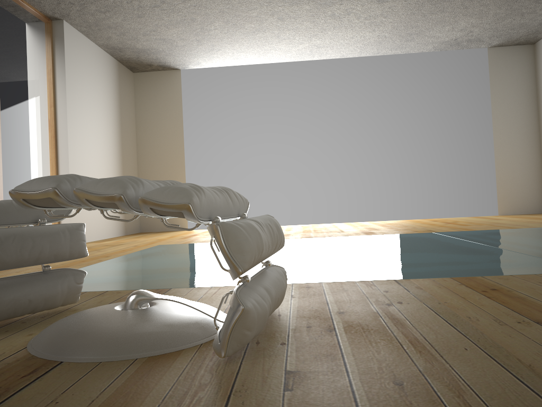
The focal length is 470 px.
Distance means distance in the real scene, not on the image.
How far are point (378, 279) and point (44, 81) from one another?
4.38 metres

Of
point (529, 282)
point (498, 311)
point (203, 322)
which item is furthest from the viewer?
point (529, 282)

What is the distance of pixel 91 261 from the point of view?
3246 mm

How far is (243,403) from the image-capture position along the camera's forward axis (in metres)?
0.80

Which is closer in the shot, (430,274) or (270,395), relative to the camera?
(270,395)

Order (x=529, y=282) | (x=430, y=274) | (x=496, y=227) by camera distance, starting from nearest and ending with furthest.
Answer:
(x=529, y=282) < (x=430, y=274) < (x=496, y=227)

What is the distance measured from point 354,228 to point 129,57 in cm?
384

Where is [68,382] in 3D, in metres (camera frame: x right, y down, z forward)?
(-0.41, 0.38, 0.94)

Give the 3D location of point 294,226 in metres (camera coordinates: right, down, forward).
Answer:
(0.32, 0.52, 6.62)

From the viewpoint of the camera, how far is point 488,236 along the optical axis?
364 cm

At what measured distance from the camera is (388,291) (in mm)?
1689

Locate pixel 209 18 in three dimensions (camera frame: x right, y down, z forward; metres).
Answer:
(-0.69, -1.92, 5.28)

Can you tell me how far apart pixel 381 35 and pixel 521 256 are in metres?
4.40

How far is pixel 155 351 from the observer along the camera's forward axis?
3.58 ft

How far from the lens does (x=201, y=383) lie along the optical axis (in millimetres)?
892

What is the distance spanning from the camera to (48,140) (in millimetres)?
4954

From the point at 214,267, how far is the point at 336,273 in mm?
753

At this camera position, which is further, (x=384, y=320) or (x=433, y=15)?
(x=433, y=15)

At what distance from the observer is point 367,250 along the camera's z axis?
9.94 ft

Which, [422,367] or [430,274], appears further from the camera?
[430,274]

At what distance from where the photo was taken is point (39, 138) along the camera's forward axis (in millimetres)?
4787

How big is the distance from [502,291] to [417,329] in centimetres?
57

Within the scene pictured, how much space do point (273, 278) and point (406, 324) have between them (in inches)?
14.9
